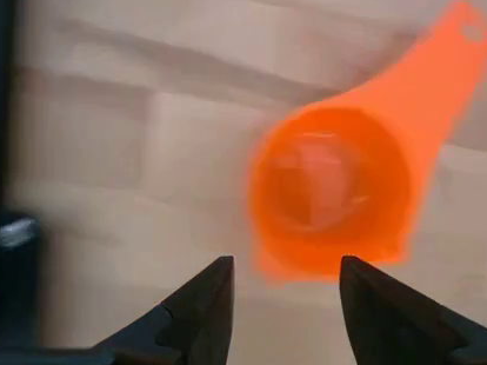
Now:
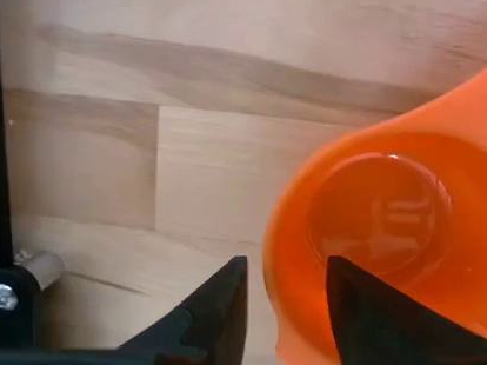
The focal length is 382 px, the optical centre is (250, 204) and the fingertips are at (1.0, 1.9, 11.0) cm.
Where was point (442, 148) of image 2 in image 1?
[355, 124]
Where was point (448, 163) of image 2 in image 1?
[361, 137]
